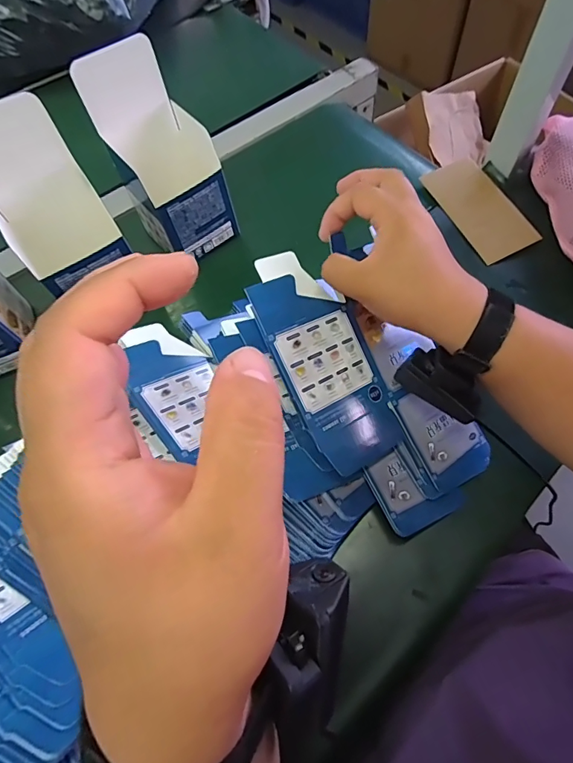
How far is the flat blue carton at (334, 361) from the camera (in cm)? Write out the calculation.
Opposite edges: (280, 274), (373, 463)
Actual size ≈ 16.8 cm
Size in the image = sqrt((373 - 280)^2 + (463 - 274)^2) = 211 px
Focal length ≈ 440 px
Depth = focal length * actual size / size in the image = 440 * 16.8 / 211 = 35.0 cm
